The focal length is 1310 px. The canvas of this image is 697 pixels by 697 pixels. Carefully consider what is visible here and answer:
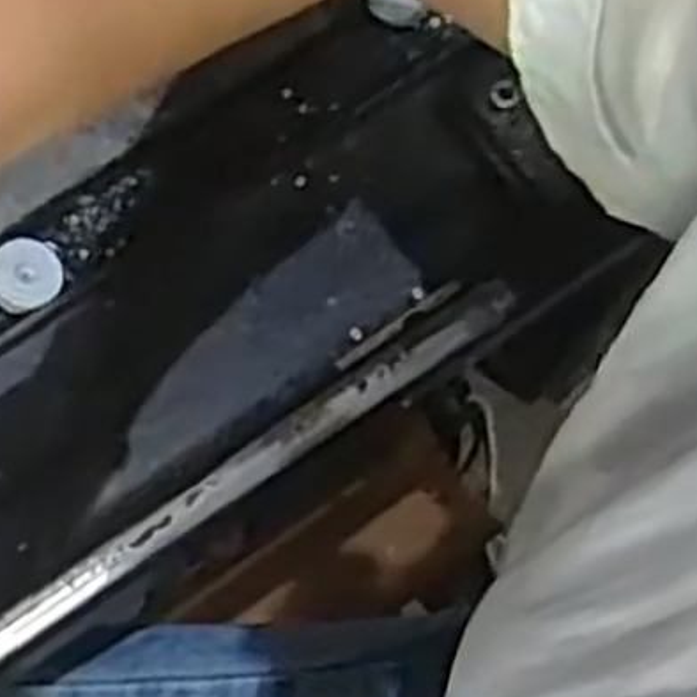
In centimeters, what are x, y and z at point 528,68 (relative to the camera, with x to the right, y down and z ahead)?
(4.4, -6.9, 33.6)

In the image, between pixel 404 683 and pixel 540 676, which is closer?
pixel 540 676

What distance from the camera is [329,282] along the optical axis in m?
0.57

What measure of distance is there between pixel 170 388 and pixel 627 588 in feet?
0.93

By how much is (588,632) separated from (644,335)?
0.08 metres

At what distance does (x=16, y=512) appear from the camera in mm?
520

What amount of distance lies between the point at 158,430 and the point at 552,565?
0.822ft

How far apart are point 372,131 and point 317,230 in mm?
51

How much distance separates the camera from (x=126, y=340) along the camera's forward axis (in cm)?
54.7

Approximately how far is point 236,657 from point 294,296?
160 millimetres

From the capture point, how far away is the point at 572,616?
1.015 ft

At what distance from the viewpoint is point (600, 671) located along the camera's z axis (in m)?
0.29

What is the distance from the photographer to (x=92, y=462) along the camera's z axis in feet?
1.74

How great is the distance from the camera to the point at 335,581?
90.9cm

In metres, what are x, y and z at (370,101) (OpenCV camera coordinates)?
(0.009, -0.107, 0.584)

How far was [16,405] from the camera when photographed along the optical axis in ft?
1.73

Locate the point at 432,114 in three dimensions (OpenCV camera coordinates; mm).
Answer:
(36, -101, 585)

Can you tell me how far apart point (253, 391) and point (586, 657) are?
26.9 cm

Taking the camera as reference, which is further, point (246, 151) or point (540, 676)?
point (246, 151)

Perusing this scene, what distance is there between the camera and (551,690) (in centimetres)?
30.6
